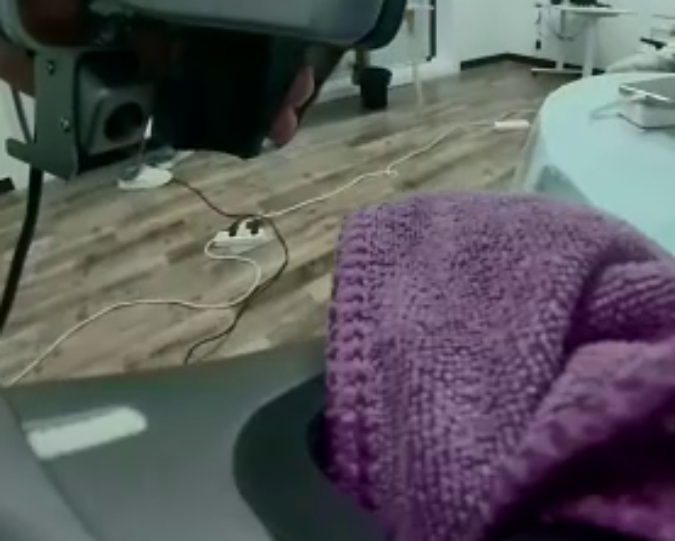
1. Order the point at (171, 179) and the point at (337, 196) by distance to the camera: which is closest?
The point at (337, 196)
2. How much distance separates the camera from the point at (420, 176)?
1.73 m
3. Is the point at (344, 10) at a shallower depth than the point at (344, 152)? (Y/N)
Y
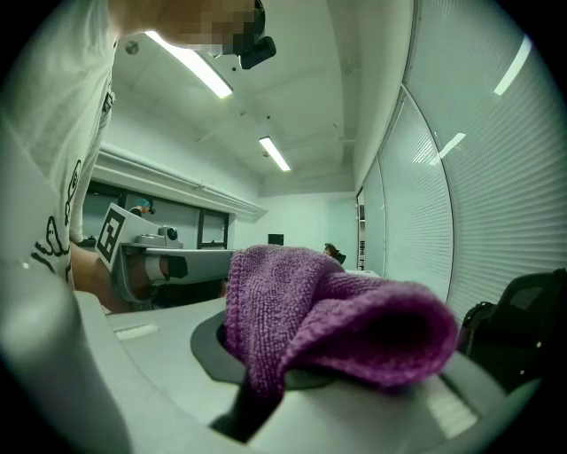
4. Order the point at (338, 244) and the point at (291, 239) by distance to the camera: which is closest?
The point at (338, 244)
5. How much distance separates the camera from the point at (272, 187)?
4.51 m
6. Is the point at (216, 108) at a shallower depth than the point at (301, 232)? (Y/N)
Y
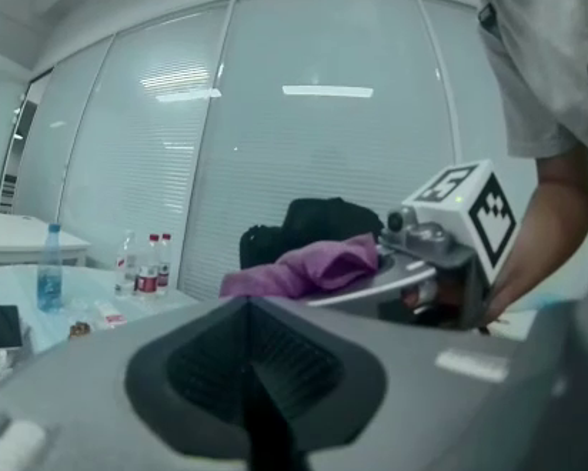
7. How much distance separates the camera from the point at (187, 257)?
0.89 m
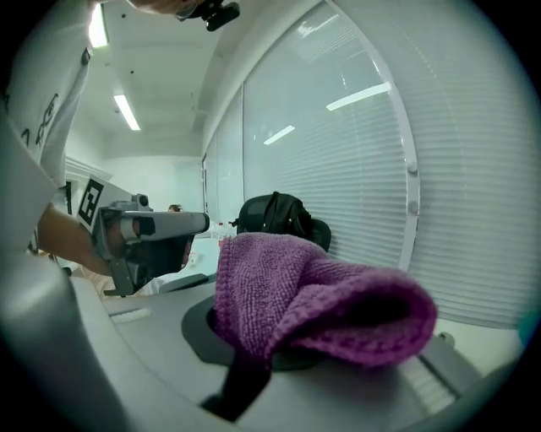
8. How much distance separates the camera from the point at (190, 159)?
3.45 m
